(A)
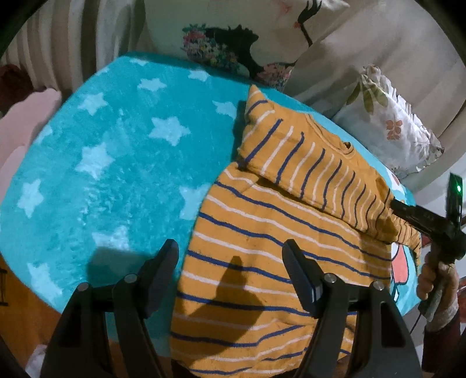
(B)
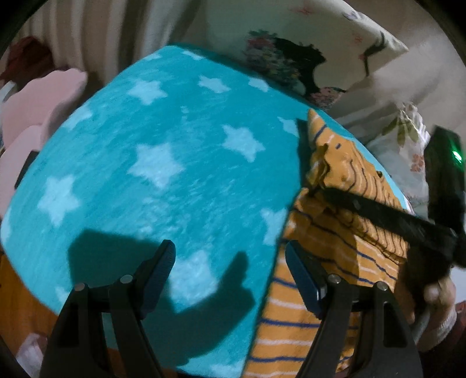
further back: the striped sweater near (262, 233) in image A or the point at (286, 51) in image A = the point at (286, 51) in image A
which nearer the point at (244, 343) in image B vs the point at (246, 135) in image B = the point at (244, 343) in image B
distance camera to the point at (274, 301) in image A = 0.160 meters
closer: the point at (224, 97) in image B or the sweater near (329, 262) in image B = the sweater near (329, 262) in image B
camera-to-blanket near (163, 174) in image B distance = 0.162 meters
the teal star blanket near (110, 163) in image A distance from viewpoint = 0.177 meters
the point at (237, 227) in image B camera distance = 0.168 meters
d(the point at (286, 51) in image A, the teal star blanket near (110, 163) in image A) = 0.355 meters
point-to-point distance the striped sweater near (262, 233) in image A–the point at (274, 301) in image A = 0.078 meters
